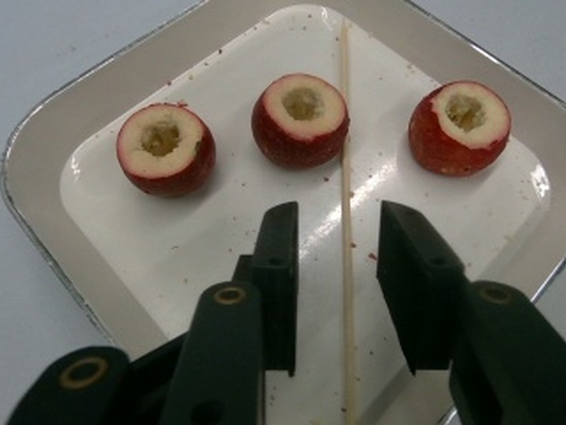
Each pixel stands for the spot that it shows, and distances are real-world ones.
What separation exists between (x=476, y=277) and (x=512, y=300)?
2.34 inches

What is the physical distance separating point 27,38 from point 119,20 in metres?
0.038

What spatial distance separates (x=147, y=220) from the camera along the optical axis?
127 millimetres

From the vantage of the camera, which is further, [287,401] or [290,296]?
[287,401]

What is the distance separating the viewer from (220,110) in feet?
0.472

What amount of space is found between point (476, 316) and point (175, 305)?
85 millimetres

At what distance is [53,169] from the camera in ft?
0.434

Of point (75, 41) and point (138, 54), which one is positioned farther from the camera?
point (75, 41)

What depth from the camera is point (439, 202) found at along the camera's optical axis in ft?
0.418

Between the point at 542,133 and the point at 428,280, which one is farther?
the point at 542,133

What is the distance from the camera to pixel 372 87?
0.147m

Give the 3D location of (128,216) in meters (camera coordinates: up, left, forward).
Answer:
(-0.001, 0.051, 0.128)

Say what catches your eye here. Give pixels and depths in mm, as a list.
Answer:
- thin wooden skewer (345, 177): 131 mm
- white tray (38, 167): 127 mm

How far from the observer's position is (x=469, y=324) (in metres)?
0.061

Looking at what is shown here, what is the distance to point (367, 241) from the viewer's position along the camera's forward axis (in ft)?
0.401

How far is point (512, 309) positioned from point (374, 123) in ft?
0.307

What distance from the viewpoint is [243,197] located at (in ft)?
0.424

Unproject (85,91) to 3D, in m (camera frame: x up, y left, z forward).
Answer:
(0.042, 0.068, 0.133)
